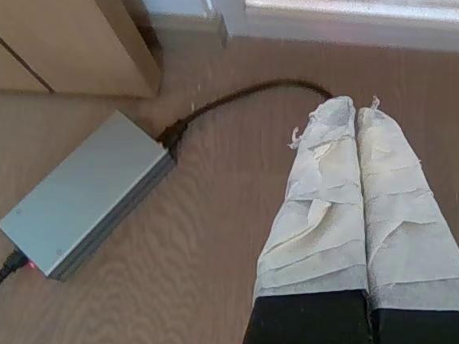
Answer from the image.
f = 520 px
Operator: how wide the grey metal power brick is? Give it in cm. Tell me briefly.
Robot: Somewhere near 11.0 centimetres.
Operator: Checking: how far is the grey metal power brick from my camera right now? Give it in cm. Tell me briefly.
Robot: Somewhere near 66.6 centimetres.
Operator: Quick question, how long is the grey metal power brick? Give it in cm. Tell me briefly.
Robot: About 21.1 centimetres.
